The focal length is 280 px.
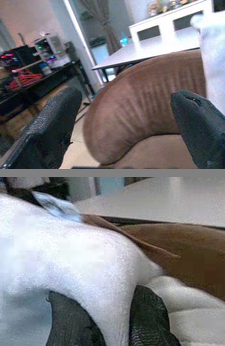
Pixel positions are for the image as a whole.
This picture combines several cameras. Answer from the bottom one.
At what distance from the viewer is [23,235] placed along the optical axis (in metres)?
0.10

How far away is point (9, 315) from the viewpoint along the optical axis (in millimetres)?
100

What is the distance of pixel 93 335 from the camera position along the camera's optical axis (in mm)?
63

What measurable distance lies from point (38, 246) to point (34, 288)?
14mm

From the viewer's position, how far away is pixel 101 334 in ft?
0.21

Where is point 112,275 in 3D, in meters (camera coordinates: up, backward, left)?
(-0.004, -0.073, 0.000)

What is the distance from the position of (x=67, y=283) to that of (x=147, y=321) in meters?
0.02

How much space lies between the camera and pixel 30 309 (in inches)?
3.84

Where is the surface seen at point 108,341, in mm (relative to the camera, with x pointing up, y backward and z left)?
(-18, -64, 1)

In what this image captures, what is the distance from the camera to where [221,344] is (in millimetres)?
87

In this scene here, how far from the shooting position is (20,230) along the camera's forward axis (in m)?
0.11

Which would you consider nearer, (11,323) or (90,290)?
(90,290)

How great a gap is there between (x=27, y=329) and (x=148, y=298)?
0.05 metres

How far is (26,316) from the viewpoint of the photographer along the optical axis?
100mm

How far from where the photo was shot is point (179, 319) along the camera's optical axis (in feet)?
0.35

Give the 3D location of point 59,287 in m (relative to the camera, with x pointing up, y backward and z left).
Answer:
(-0.007, -0.078, 0.015)

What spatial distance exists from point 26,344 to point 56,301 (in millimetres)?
39

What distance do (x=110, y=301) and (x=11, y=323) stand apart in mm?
52
